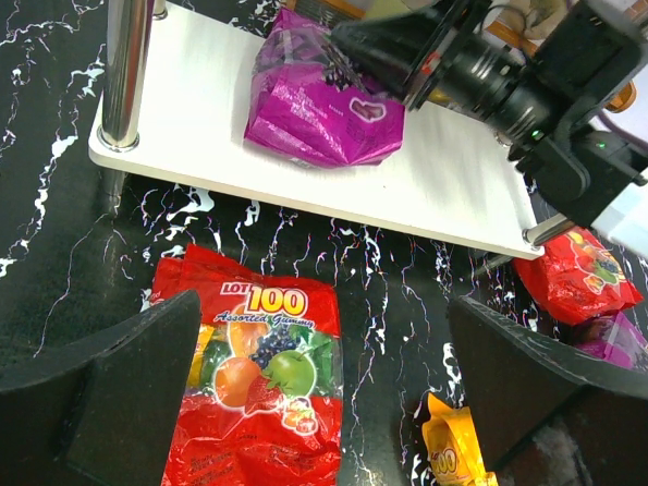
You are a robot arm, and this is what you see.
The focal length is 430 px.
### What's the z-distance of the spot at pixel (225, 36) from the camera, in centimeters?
43.4 cm

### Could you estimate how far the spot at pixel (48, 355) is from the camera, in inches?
3.3 in

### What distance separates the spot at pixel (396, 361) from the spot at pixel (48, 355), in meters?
0.384 m

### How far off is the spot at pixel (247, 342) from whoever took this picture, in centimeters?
30.8 cm

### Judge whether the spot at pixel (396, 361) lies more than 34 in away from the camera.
No

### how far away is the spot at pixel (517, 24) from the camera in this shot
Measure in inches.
20.7 in

